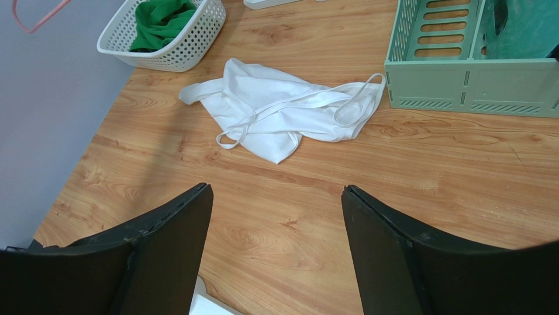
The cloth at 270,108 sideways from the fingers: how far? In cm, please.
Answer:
left 0.8cm
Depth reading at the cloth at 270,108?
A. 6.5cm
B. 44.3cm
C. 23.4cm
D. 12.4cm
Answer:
B
